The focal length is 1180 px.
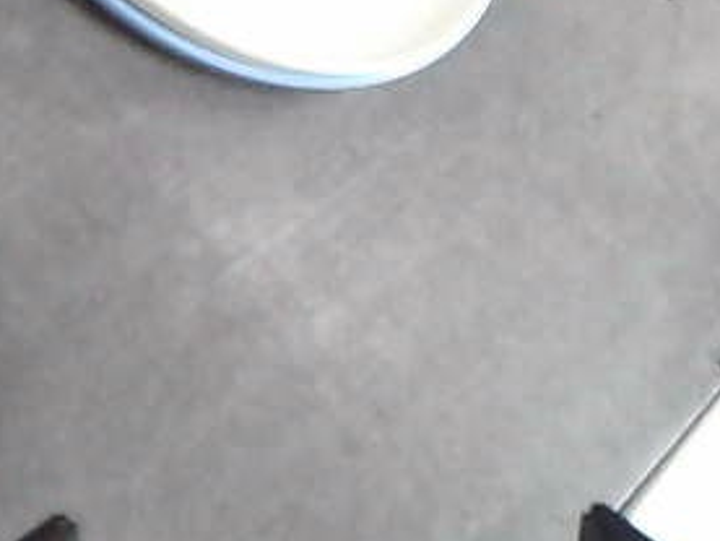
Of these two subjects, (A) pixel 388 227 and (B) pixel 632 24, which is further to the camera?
(B) pixel 632 24

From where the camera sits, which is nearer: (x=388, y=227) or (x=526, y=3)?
(x=388, y=227)

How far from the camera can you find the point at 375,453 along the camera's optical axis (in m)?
0.372

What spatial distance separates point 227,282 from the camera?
1.200ft

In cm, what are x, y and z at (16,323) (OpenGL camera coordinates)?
(-9.6, -1.5, -33.0)

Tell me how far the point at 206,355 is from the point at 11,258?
6.4 cm

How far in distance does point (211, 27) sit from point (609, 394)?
0.189m

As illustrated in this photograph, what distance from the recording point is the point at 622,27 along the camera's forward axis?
48.9 cm

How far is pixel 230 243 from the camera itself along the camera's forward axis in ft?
1.216

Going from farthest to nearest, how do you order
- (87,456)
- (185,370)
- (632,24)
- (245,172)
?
(632,24) → (245,172) → (185,370) → (87,456)

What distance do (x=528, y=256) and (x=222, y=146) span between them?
12.0 centimetres

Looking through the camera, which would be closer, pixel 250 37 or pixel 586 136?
pixel 250 37

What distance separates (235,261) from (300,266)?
23 mm

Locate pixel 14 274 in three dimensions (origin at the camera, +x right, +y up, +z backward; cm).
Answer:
(-9.8, -0.1, -33.4)

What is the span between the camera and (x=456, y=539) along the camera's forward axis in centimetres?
37.6

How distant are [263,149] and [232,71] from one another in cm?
2.8

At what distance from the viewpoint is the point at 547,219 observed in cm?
43.6

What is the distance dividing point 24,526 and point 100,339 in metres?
0.057

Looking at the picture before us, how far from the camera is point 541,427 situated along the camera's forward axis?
405mm

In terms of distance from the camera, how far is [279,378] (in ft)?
1.194

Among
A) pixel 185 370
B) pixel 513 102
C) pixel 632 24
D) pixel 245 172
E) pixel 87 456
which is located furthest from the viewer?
pixel 632 24

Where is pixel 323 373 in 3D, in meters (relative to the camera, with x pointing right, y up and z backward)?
(-0.012, -0.032, -0.372)

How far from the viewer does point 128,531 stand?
0.327 meters
